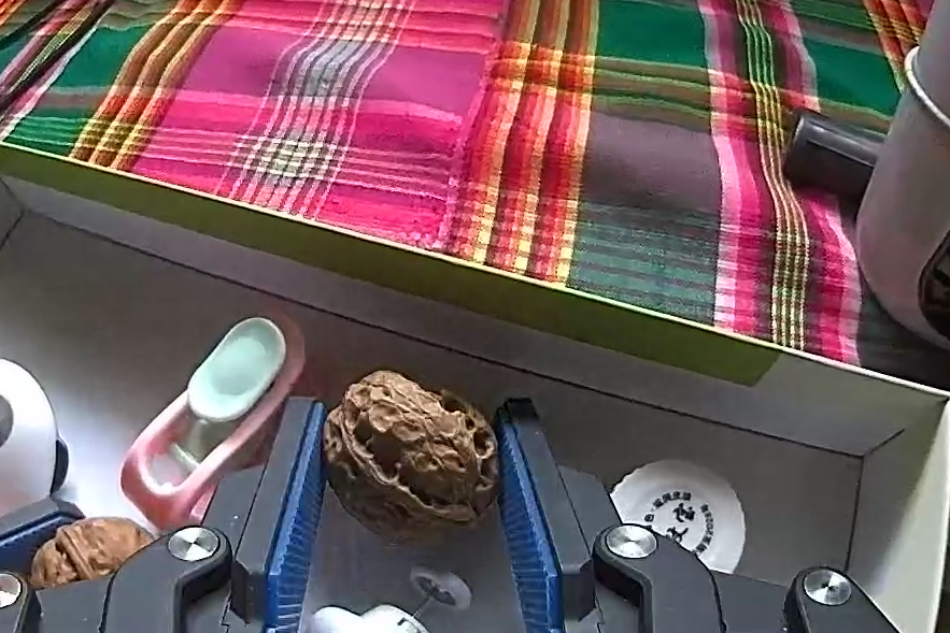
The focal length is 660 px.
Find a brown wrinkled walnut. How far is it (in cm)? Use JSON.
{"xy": [410, 459], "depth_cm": 10.2}
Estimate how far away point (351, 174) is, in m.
0.17
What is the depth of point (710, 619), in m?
0.06
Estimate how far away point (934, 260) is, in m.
0.10
